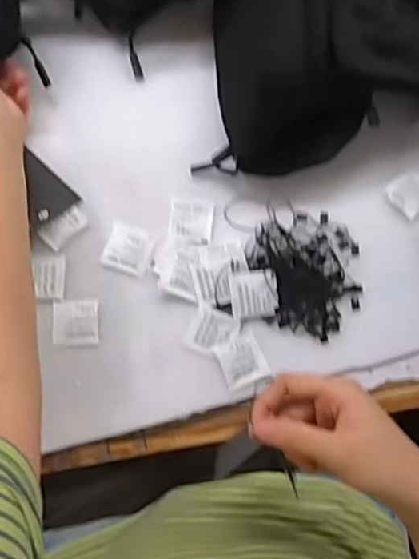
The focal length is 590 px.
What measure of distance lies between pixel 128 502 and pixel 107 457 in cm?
9.0

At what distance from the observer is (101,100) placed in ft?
1.895

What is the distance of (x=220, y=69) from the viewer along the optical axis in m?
0.559

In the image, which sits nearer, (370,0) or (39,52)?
(370,0)

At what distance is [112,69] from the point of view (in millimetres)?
586

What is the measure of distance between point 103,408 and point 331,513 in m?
0.218

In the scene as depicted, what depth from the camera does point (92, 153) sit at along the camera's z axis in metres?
0.563

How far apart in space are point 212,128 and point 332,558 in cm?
38.6

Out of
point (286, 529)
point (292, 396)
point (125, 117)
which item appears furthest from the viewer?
point (125, 117)

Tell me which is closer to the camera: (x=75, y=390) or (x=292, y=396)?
(x=292, y=396)

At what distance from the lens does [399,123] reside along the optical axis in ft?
1.881

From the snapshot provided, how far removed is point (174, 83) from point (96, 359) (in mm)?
270

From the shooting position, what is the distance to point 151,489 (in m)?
0.558

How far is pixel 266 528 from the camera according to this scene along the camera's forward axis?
463mm

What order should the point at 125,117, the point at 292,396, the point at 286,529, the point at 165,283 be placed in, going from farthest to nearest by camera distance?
1. the point at 125,117
2. the point at 165,283
3. the point at 286,529
4. the point at 292,396

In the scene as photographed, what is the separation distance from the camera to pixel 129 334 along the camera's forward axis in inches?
20.27

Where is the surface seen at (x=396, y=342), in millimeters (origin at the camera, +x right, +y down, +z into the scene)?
(168, 58, 523)

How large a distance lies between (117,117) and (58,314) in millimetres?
195

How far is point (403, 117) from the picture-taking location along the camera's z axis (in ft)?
1.890

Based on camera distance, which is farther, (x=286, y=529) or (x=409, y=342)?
(x=409, y=342)

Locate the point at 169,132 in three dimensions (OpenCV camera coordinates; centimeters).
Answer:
(-3.7, -13.5, 57.0)

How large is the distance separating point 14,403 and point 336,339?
0.297 m

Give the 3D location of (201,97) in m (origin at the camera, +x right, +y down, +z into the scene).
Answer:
(-0.007, -0.168, 0.573)
